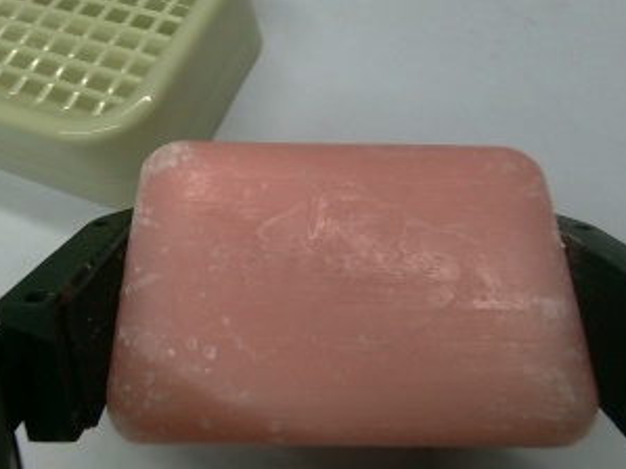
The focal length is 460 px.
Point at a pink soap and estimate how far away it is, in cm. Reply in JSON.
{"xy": [348, 310], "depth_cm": 6.8}
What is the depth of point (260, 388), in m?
0.064
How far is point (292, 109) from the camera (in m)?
0.147
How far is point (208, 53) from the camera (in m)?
0.126
